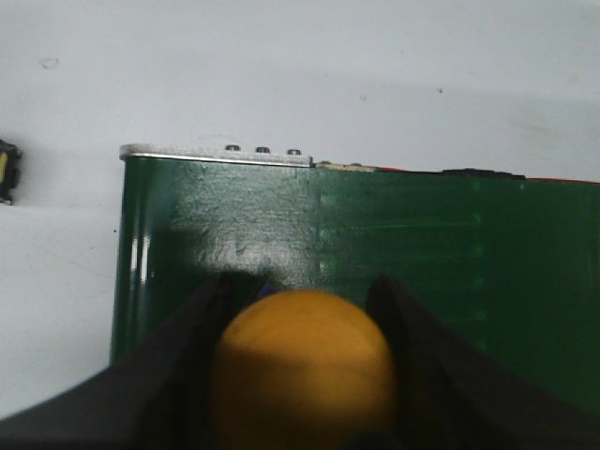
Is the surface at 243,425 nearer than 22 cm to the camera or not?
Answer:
yep
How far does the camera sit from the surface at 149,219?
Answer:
I'd estimate 18.8 cm.
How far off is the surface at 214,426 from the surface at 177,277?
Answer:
Straight line: 9.8 cm.
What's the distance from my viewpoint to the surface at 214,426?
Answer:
Depth: 9.7 cm.
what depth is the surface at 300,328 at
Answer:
Roughly 9.8 cm from the viewpoint.
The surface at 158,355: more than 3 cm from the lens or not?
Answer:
yep
